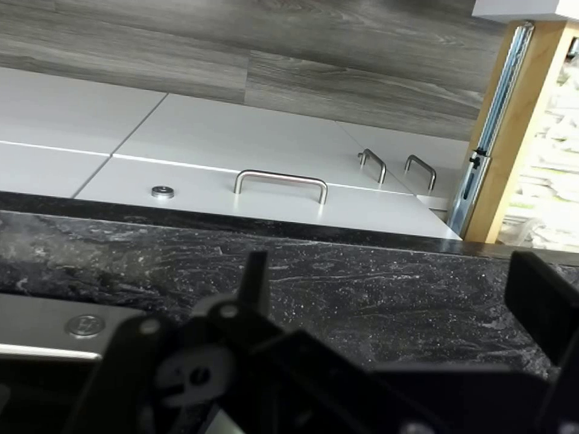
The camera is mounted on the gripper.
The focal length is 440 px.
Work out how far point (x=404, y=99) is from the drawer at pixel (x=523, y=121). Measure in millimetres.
It comes to 826mm.
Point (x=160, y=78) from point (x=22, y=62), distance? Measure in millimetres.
Around 331mm.
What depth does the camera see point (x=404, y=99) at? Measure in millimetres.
About 1267mm from the camera.
